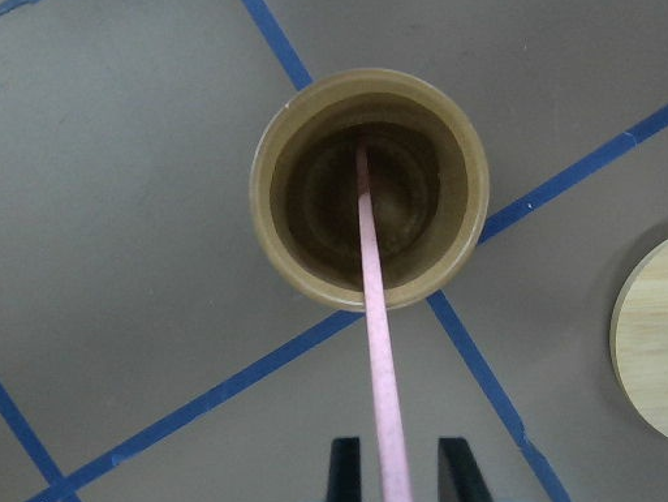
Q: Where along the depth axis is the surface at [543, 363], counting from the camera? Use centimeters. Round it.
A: ~33cm
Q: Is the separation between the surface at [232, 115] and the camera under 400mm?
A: yes
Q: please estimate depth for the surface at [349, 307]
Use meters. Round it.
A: ~0.20m
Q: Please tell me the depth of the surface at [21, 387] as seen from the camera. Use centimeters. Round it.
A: ~35cm
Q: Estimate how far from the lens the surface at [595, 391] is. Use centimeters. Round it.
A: ~33cm
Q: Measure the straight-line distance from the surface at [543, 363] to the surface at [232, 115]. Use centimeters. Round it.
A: ~22cm
